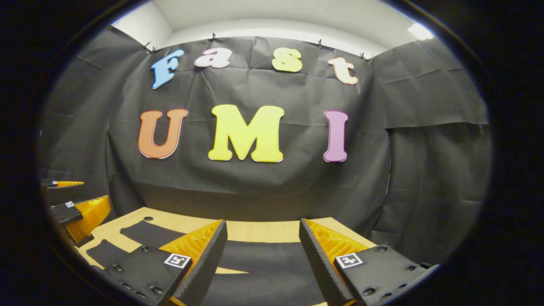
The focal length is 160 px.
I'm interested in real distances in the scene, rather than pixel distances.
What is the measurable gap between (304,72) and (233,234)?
1.109m

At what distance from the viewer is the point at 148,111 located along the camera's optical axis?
0.615 meters

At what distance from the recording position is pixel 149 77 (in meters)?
0.606

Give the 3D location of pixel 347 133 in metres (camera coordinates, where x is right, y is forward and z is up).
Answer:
(0.454, 0.834, 0.134)

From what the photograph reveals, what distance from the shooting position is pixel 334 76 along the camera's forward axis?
0.905 m

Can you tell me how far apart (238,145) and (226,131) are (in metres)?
0.096

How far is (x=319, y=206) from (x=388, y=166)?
2.014ft

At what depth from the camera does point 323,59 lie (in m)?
0.928

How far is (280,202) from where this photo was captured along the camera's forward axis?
29.58 inches

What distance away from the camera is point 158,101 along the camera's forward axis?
64.1 centimetres

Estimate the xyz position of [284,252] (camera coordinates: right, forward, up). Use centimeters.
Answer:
(5.0, 41.9, -38.4)

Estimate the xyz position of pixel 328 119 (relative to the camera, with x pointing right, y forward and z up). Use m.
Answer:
(0.322, 0.817, 0.219)

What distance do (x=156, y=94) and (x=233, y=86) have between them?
0.471 meters

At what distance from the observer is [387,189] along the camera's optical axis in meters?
0.833

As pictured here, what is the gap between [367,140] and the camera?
87.8 centimetres

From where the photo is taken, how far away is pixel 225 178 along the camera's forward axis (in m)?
0.690

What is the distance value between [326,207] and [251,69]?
104.3 centimetres

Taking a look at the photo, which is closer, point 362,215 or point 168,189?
point 168,189

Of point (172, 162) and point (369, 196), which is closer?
point (172, 162)

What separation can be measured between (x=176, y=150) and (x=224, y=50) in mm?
815
